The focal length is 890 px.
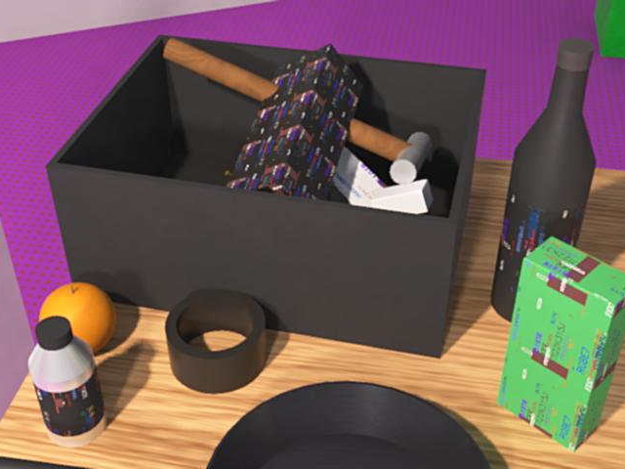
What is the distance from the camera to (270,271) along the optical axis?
87.6 centimetres

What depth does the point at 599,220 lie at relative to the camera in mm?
1073

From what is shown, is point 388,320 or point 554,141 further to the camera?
point 388,320

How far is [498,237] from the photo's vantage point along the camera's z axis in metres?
1.047

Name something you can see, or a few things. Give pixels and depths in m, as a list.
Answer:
- hammer (265,89): 0.967 m
- block (404,197): 0.890 m
- bottle (548,175): 0.815 m

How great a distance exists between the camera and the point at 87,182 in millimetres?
863

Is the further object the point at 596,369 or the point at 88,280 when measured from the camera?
the point at 88,280

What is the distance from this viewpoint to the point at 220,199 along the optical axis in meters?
0.836

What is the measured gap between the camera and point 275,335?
0.919 m

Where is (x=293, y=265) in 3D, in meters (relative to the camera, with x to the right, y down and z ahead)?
(-0.019, 0.030, 0.864)

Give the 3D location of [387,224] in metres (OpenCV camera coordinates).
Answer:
(0.068, -0.009, 0.806)

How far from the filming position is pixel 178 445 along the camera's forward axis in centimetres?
80.8

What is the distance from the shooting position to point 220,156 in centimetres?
117.4

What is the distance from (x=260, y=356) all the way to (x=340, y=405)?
10.0 cm

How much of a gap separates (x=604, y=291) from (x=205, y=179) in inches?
22.89

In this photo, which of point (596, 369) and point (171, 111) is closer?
point (596, 369)

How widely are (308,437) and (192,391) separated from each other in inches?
5.01

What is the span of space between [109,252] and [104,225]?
0.117 feet
